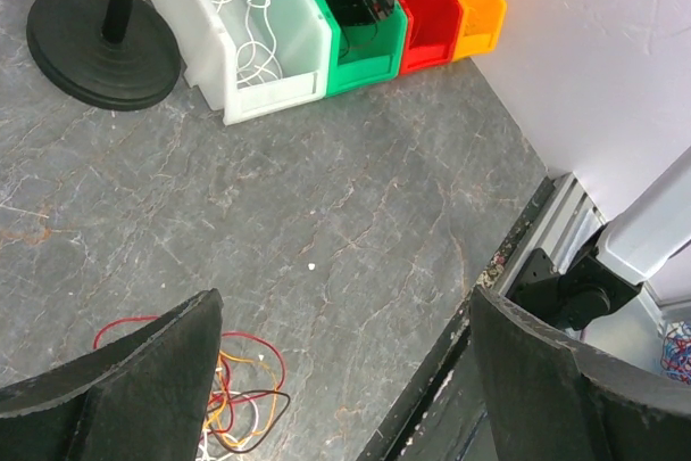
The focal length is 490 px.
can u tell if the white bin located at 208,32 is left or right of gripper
Left
